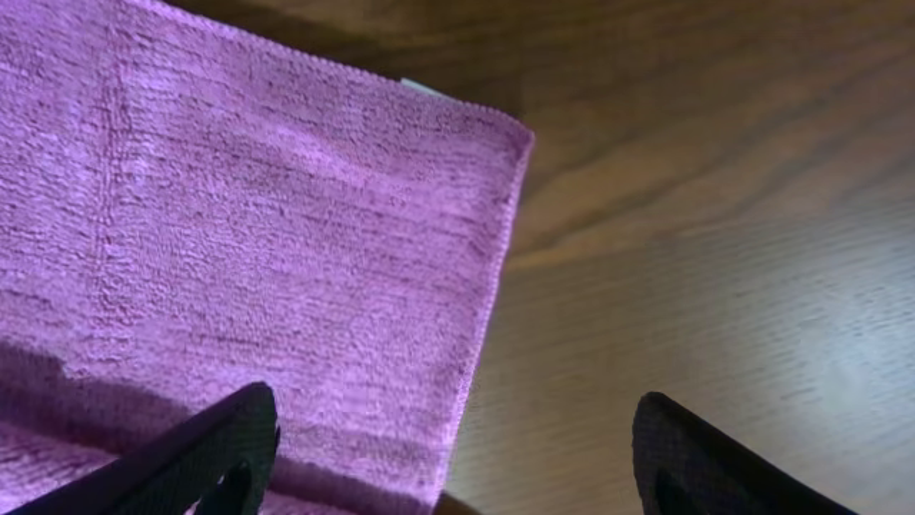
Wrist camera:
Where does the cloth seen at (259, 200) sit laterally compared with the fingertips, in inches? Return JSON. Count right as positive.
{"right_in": -2.7}
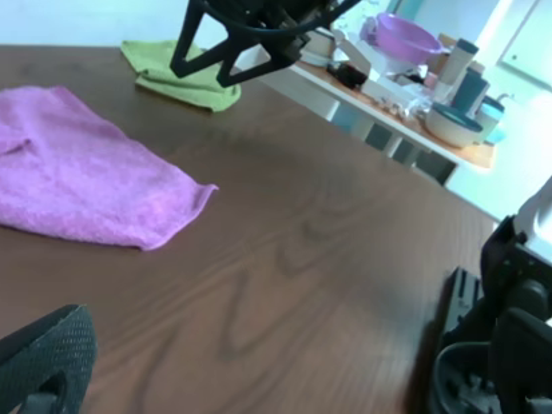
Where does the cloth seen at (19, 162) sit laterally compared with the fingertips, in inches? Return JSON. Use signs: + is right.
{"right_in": -10.5}
